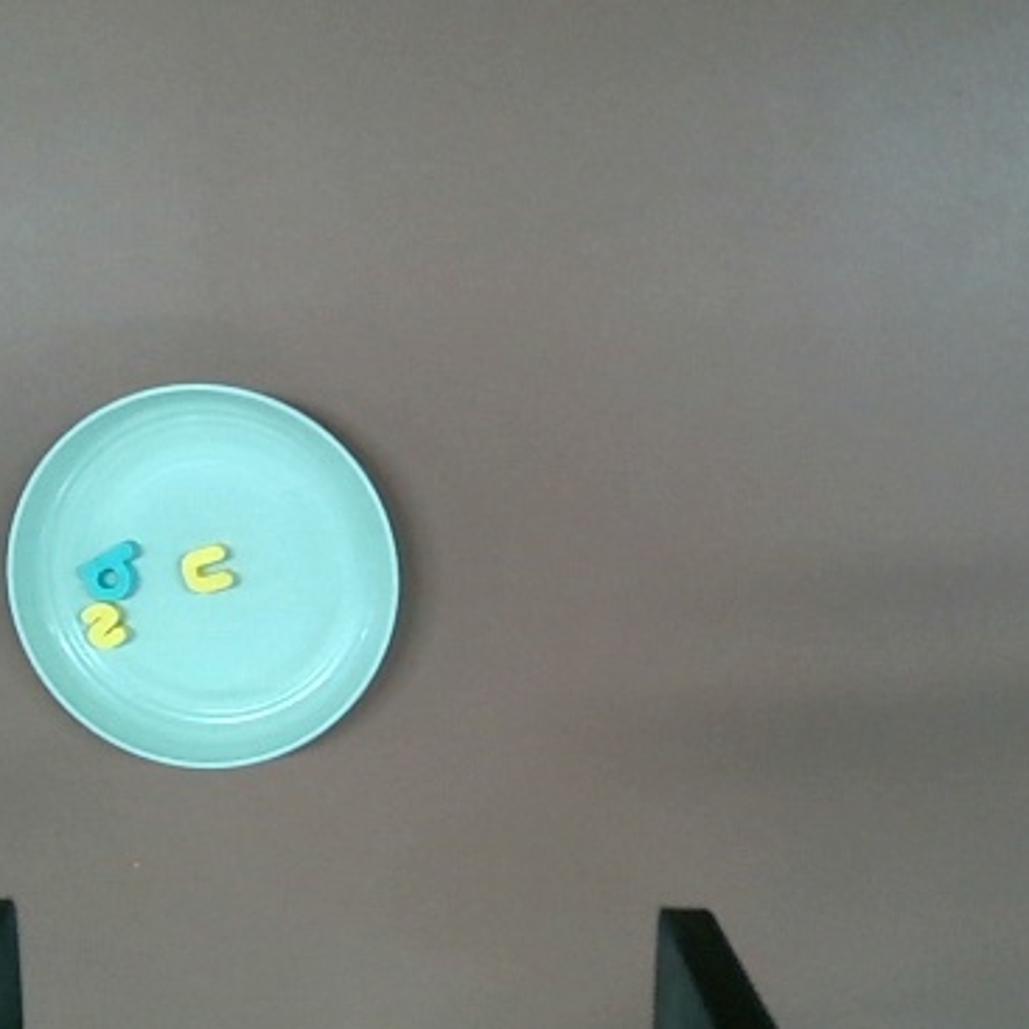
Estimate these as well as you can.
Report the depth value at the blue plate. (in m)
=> 0.578
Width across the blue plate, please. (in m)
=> 0.197
